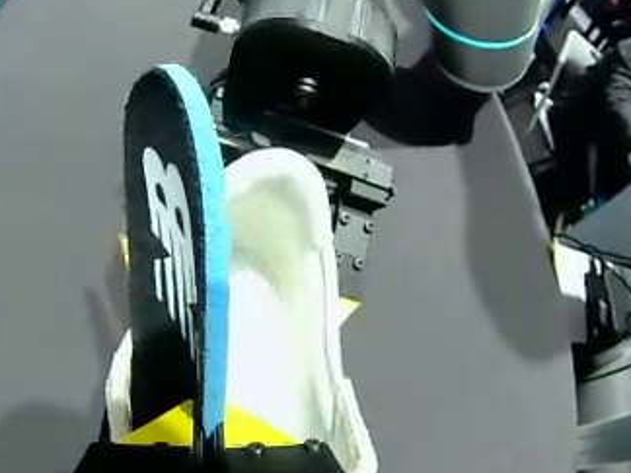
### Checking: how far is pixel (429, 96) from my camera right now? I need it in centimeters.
42.8

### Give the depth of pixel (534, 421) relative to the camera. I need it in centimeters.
29.2

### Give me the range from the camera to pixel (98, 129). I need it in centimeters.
25.6

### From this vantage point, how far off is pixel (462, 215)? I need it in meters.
0.356

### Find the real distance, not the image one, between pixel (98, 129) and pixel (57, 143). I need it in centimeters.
3.1

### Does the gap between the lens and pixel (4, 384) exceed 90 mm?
Yes.

